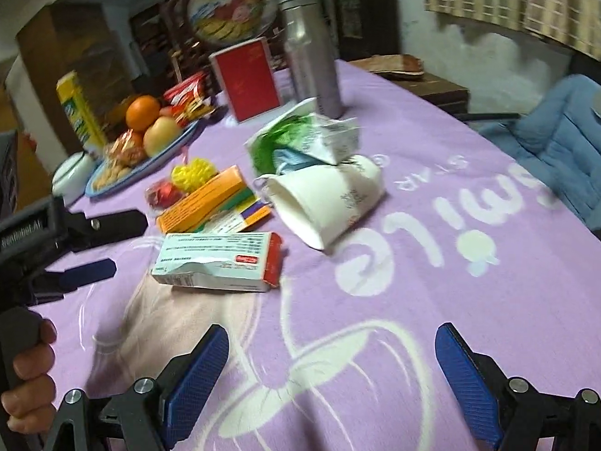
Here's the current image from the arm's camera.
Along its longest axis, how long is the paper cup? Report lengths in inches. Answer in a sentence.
The overall length of the paper cup works out to 3.7 inches.

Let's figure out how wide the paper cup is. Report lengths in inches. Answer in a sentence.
The paper cup measures 2.4 inches across.

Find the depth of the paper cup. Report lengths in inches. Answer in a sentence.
In camera coordinates, the paper cup has a depth of 8.3 inches.

